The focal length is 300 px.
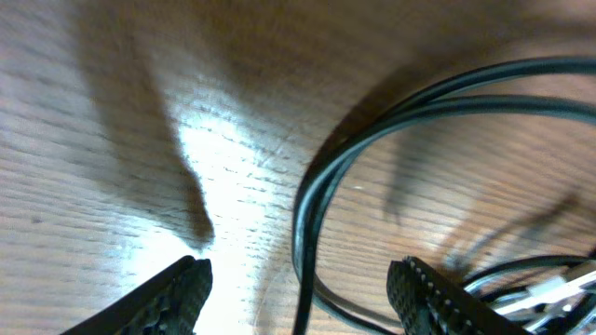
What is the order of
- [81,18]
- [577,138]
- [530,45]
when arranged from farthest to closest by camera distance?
1. [577,138]
2. [530,45]
3. [81,18]

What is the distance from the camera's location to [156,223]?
9.1 centimetres

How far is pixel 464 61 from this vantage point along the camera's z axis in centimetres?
8.0

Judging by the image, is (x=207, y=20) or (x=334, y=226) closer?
(x=207, y=20)

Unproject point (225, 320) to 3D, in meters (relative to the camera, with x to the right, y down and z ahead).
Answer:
(-0.032, 0.065, 0.128)

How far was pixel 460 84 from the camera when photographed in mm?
82

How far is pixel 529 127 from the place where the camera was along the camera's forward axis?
0.322 feet

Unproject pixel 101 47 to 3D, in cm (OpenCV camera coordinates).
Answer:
(-4.1, -2.5, 6.2)

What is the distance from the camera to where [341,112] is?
8.2cm

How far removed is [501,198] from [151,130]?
4.90 inches

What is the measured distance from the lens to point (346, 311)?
143 millimetres

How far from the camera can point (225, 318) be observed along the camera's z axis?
0.127 meters

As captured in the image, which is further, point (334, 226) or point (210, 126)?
point (334, 226)

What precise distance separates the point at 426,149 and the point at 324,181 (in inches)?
1.33

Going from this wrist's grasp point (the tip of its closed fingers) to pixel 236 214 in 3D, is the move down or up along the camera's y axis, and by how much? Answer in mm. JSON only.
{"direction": "up", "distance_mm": 19}

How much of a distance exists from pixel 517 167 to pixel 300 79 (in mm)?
88

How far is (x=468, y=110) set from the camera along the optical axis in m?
0.087

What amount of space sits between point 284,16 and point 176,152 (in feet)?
0.141

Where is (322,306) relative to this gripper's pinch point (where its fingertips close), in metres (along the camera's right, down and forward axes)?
(0.011, 0.027, 0.037)

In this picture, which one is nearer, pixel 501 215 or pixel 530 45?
pixel 530 45

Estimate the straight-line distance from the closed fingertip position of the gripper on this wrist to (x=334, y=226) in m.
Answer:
0.022

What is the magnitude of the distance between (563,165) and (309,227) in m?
0.099

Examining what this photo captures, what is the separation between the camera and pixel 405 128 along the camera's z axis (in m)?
0.089

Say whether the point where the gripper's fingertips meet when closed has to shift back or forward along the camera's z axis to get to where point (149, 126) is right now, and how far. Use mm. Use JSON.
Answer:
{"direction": "back", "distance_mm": 22}

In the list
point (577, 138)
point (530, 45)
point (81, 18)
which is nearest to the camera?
point (81, 18)

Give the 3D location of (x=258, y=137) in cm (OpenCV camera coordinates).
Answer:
(-1.1, -0.8, 8.1)
